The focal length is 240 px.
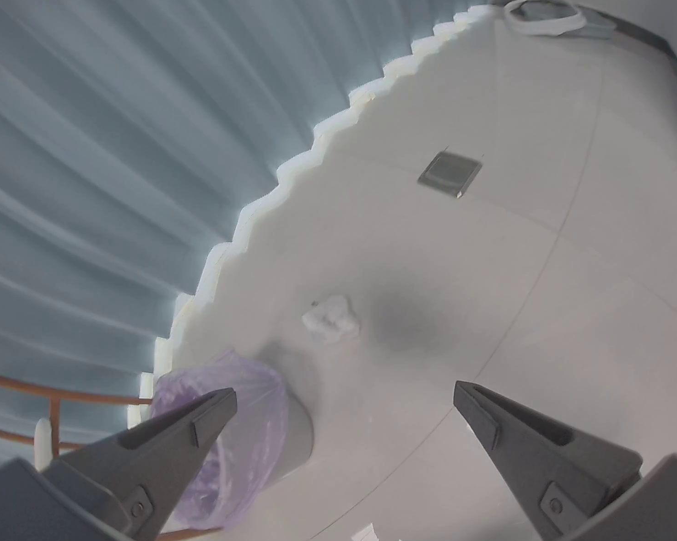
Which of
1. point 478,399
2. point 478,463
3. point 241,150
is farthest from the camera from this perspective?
point 241,150

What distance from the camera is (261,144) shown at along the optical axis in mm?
658

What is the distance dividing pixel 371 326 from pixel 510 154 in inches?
19.95

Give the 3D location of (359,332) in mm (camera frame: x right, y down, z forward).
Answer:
(40, 121, 452)

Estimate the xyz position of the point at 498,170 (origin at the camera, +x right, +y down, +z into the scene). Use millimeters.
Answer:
(356, -226, 441)

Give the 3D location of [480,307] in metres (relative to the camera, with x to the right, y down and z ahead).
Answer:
(0.246, 0.063, 0.367)

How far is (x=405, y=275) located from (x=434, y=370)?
0.19m

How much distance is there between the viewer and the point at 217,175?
648 mm

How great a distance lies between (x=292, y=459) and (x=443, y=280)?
16.84 inches

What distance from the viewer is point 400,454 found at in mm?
327

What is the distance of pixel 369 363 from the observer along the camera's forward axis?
421 millimetres

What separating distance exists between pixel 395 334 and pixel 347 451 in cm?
23.9

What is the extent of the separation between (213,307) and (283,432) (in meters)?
0.54

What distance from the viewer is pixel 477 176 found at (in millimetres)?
461

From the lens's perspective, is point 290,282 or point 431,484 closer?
point 431,484

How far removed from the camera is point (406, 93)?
0.70 m

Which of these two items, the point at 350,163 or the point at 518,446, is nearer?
the point at 518,446

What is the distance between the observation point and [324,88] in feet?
2.07

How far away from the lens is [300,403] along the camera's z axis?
450mm

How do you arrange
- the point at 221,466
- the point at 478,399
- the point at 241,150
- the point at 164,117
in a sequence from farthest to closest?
the point at 241,150
the point at 164,117
the point at 221,466
the point at 478,399

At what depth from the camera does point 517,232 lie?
37.8cm

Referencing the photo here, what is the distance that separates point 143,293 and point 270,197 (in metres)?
0.53
